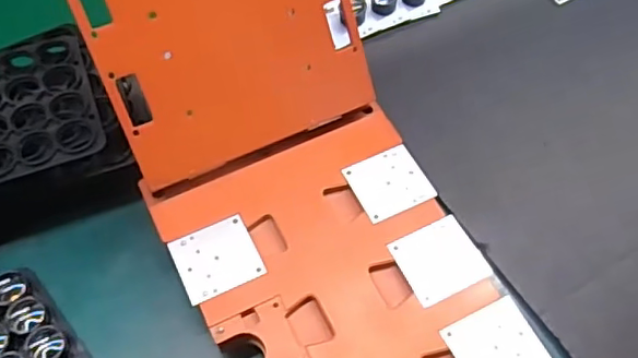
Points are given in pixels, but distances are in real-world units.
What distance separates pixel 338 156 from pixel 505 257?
128 mm

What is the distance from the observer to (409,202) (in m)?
0.400

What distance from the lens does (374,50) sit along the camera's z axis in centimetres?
49.6

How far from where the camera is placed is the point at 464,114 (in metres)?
0.476

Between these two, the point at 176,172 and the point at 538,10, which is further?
the point at 538,10

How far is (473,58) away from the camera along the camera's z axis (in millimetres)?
501

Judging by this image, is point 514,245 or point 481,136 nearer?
point 514,245

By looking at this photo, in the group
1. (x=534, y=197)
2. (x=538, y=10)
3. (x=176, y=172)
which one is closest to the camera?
(x=176, y=172)

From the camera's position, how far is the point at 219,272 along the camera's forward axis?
37.3 cm

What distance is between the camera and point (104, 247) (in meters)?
0.417

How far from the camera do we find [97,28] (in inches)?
13.77

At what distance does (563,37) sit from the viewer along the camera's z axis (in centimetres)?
51.5

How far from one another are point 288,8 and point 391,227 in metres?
0.148

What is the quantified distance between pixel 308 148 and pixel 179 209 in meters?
0.092

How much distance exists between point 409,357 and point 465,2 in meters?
0.317

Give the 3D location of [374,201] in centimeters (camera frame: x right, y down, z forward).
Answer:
(3.5, 1.4, 39.7)

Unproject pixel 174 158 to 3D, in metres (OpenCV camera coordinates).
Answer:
(-0.089, -0.012, 0.387)

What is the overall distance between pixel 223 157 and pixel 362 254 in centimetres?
10.7

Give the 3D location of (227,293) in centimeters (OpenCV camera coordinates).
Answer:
(-5.3, 6.6, 36.6)

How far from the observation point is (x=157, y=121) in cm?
37.6

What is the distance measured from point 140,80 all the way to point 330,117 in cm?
12.2

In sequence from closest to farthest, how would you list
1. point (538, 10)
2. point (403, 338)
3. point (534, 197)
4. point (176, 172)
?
point (403, 338)
point (176, 172)
point (534, 197)
point (538, 10)

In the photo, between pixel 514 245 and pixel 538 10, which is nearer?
pixel 514 245
